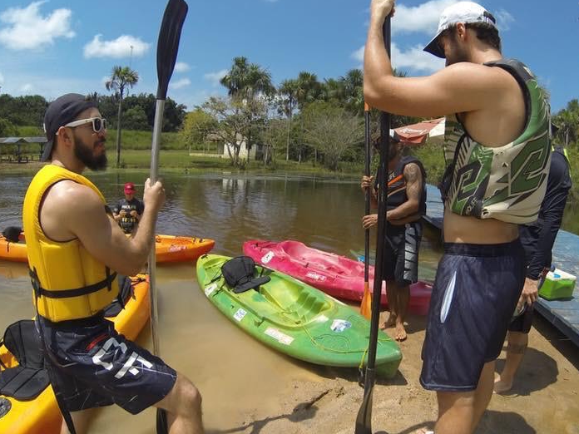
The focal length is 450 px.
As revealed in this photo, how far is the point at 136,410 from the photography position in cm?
277

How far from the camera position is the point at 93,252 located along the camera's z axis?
260 centimetres

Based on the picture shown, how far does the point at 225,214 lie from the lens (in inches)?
678

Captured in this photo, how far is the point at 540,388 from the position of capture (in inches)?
167

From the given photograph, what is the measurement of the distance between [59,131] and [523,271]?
2.81 m

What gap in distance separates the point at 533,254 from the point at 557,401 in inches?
60.3

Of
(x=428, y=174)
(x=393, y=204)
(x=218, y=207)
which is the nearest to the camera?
(x=393, y=204)

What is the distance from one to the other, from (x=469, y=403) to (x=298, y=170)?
4127 centimetres

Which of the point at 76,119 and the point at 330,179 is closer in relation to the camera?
the point at 76,119

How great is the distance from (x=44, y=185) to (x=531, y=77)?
2.63m

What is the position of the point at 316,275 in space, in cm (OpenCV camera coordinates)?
(45, 94, 721)

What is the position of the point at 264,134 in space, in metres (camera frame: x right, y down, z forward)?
(-2.30, -8.08, 44.17)

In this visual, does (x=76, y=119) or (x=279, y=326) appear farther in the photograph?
(x=279, y=326)

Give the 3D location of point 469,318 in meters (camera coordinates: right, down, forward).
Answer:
(0.95, 0.53, 2.31)

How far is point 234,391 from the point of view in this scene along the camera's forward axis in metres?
4.66

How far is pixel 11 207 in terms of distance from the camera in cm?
1836

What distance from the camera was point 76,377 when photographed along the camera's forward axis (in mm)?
2790

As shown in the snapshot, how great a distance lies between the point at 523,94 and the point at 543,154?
0.33 meters

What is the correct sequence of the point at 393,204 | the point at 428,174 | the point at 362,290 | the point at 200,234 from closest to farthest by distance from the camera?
the point at 393,204 → the point at 362,290 → the point at 200,234 → the point at 428,174

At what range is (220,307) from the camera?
21.2ft

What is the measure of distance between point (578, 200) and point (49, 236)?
96.0 ft

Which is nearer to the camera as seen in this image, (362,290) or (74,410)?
(74,410)

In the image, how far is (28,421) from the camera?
3627 millimetres
